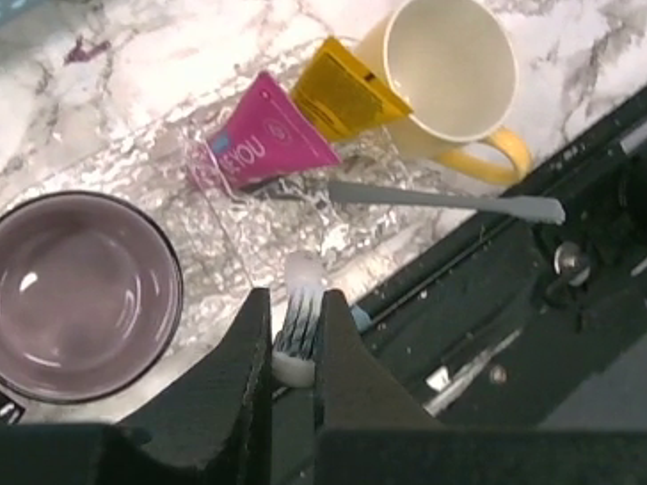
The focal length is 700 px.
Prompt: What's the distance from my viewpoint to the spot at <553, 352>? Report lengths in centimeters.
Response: Approximately 48.2 centimeters.

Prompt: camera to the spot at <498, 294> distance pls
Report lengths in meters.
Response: Approximately 0.474 meters.

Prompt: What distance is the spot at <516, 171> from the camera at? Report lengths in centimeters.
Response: Approximately 37.8 centimeters.

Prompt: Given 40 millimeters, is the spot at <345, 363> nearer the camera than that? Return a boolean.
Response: False

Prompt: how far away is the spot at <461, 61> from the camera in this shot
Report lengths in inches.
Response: Approximately 15.6 inches.

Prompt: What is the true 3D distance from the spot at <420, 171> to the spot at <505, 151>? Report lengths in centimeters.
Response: Approximately 9.6 centimeters.

